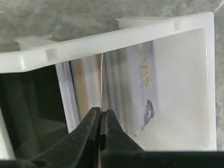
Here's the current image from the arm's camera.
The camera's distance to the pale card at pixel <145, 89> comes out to 25 centimetres.
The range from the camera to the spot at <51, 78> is 23 centimetres.
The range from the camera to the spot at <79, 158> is 8 centimetres.
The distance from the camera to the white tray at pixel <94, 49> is 15 centimetres.
